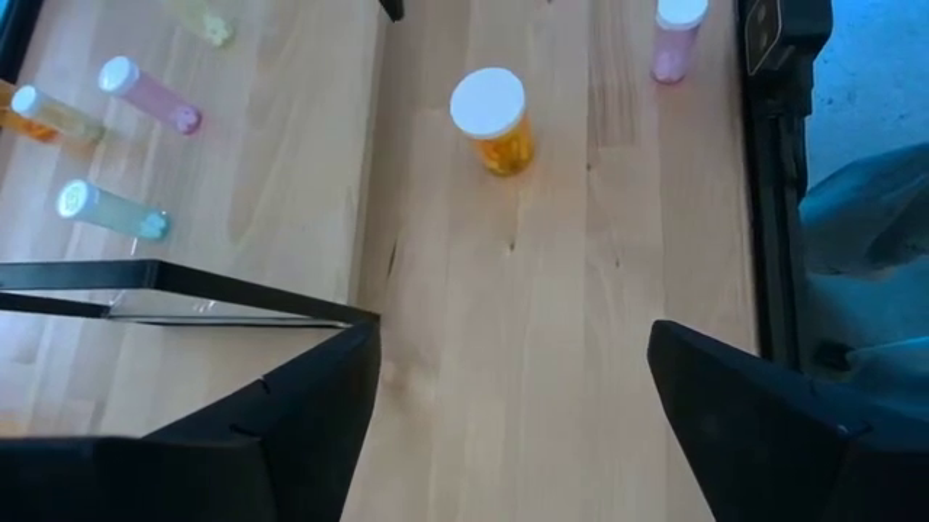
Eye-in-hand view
Prompt: Packing a shelf left to right in the order shown in the photo, does the white cap at (488, 96) go in before or after the pink bottle at (124, 80)?
Response: after

Prompt: Of two statements, 'the pink bottle at (124, 80) is left of the centre' and 'the pink bottle at (124, 80) is right of the centre', which is true, the first or the second?
Response: the first

